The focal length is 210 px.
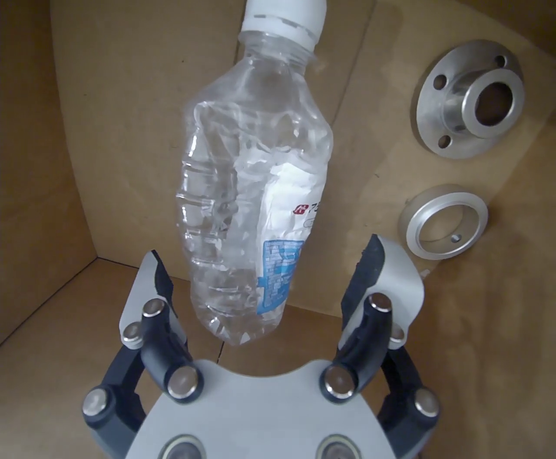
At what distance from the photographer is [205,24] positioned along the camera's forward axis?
0.330 ft

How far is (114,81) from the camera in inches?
4.69

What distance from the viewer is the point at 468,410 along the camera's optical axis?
0.362ft

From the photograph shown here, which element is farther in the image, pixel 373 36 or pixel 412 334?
pixel 412 334

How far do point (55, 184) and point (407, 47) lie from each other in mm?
238

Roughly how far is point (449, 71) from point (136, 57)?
0.168 m

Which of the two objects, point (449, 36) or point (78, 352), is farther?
point (78, 352)

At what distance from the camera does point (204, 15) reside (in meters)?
0.098

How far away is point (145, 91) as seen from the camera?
0.121m

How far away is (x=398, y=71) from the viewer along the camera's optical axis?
99 millimetres

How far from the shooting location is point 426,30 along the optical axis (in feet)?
0.285

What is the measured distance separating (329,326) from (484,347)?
0.375ft

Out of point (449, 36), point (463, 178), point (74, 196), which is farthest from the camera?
point (74, 196)

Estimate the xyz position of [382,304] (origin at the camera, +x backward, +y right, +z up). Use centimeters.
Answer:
(-7.0, 3.8, -2.5)

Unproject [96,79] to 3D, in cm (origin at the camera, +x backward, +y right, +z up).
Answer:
(-11.9, -10.8, 9.4)

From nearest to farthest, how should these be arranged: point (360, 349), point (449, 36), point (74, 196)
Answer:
point (360, 349)
point (449, 36)
point (74, 196)

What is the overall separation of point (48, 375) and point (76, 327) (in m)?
0.034

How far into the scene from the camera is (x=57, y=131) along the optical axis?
0.445 feet

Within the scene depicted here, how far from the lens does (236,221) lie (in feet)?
0.274

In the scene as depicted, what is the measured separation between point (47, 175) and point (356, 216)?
0.219 metres

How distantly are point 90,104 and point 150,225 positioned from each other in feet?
0.305

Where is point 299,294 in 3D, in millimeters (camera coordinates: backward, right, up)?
(-196, 26, -60)

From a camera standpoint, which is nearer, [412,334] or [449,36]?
[449,36]
